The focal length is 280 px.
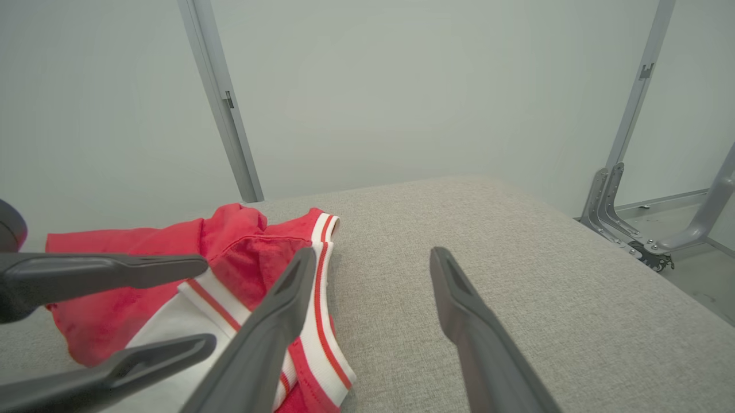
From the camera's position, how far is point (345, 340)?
0.203 meters

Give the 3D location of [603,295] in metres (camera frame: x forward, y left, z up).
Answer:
(0.232, -0.198, -0.055)

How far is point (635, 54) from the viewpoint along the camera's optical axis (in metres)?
0.663

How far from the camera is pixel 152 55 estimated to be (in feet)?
1.830

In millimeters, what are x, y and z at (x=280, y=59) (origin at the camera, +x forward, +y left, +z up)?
(587, 181, 358)

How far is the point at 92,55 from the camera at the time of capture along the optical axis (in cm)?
53.8

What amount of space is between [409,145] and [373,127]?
10.3 centimetres

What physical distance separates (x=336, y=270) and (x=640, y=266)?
29.2 cm

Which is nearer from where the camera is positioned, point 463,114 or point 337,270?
point 337,270

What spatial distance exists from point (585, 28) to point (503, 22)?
0.206 meters

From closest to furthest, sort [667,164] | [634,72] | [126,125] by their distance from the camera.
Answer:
[126,125], [634,72], [667,164]

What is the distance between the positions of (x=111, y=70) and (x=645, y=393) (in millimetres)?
905

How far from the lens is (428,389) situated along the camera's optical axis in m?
0.173

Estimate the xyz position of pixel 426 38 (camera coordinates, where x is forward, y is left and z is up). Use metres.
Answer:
(0.602, -0.128, 0.414)

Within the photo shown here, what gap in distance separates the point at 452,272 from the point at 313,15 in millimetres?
657

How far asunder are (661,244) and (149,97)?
130.3cm

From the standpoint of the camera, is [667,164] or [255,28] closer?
[255,28]

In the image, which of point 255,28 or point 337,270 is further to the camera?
point 255,28

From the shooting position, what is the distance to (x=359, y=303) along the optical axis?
0.232 meters

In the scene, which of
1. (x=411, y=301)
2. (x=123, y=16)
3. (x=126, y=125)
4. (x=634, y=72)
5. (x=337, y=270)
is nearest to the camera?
(x=411, y=301)

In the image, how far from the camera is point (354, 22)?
571 millimetres

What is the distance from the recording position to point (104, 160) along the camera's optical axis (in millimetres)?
638

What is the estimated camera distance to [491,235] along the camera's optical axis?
31.2 centimetres
